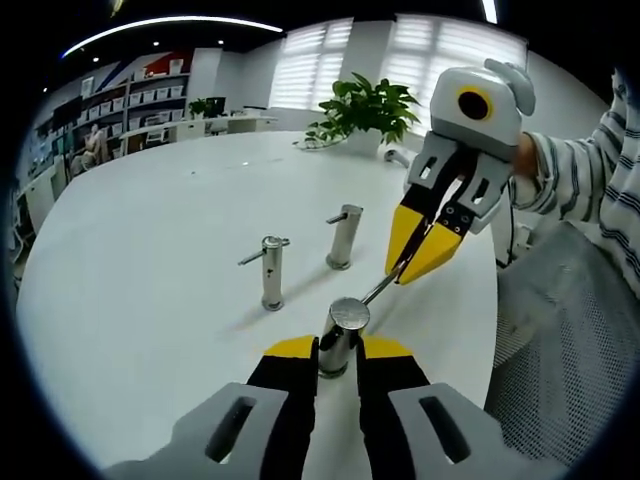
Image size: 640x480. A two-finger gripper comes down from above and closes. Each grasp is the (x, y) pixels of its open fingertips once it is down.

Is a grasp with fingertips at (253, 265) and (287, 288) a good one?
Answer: Yes

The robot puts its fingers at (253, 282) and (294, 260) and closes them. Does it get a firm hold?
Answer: No

